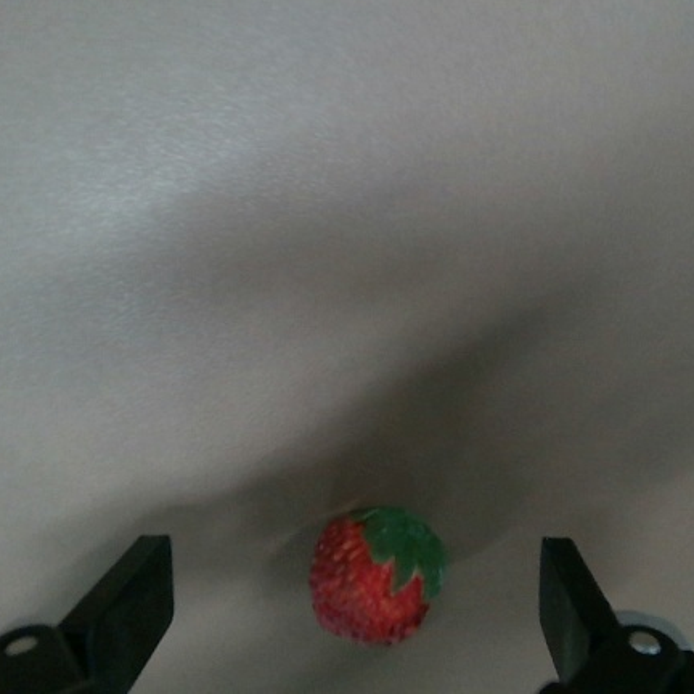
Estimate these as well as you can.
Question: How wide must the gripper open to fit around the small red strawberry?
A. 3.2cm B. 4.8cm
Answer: A

